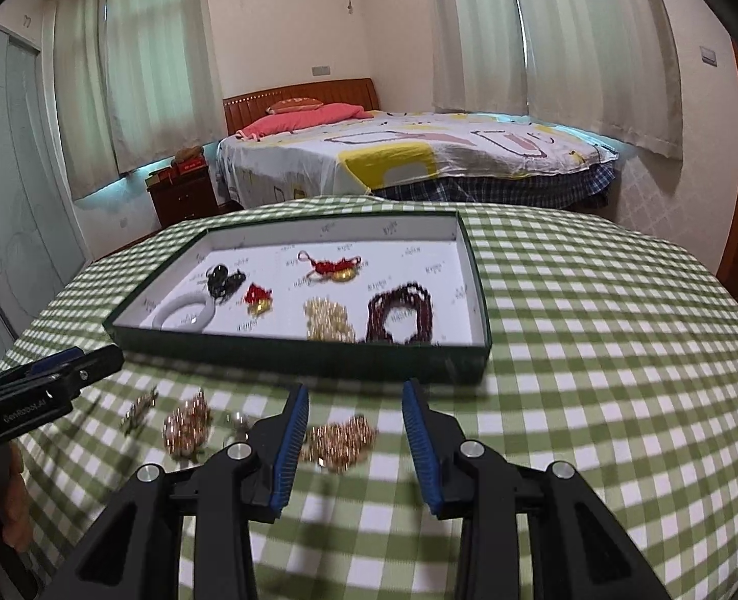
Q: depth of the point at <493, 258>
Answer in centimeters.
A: 30.6cm.
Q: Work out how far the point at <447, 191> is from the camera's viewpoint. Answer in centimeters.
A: 65.1cm or so.
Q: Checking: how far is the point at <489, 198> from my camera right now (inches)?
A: 29.5in.
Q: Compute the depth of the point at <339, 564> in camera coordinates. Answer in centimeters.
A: About 10.2cm from the camera.
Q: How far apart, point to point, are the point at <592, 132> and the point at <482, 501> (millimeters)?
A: Roughly 1716mm in a straight line.
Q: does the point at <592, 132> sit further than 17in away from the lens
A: Yes
